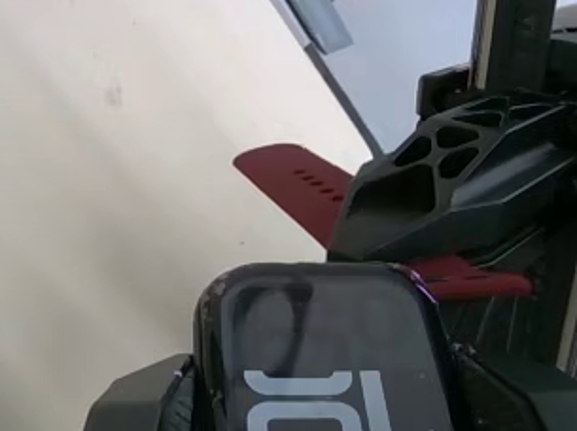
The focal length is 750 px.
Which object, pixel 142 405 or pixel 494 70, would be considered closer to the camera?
pixel 142 405

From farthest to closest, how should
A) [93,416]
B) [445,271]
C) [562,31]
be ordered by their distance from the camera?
[562,31]
[445,271]
[93,416]

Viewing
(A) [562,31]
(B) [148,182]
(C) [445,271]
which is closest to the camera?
(C) [445,271]

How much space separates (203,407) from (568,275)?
94mm

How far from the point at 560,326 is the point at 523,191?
0.045 meters

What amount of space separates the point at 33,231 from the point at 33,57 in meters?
0.080

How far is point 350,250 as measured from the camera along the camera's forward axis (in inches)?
4.46

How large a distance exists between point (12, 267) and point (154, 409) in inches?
4.90

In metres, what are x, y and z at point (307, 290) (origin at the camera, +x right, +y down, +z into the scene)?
(0.002, 0.010, 0.101)

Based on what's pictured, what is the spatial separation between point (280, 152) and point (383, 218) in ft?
0.180

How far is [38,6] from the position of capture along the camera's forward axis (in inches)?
11.13

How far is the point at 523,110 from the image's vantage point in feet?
0.463

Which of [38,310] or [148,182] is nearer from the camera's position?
[38,310]

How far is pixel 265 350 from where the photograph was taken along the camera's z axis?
93mm

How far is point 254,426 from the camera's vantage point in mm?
85

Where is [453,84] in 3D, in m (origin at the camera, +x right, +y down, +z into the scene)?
(0.033, -0.026, 0.156)

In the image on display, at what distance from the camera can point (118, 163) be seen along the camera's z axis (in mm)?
266

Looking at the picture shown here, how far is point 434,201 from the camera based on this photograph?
12.2 cm

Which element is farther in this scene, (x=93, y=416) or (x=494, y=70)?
(x=494, y=70)

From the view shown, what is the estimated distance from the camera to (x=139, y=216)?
258mm

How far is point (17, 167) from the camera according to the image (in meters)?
0.218

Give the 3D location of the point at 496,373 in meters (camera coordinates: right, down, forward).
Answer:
(0.025, 0.019, 0.087)

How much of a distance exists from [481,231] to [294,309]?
0.039 metres
